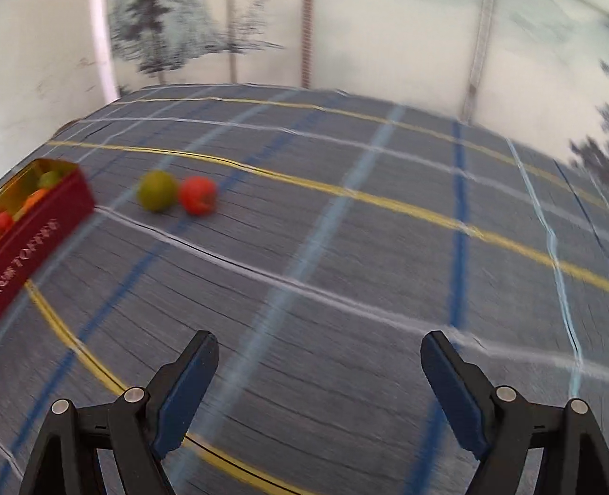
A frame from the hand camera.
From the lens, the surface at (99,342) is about 0.14 m away.
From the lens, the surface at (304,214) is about 0.23 m away.
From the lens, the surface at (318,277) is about 0.18 m away.
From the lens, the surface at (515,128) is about 0.59 m away.
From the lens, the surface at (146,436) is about 0.05 m away.
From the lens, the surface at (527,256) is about 0.19 m away.
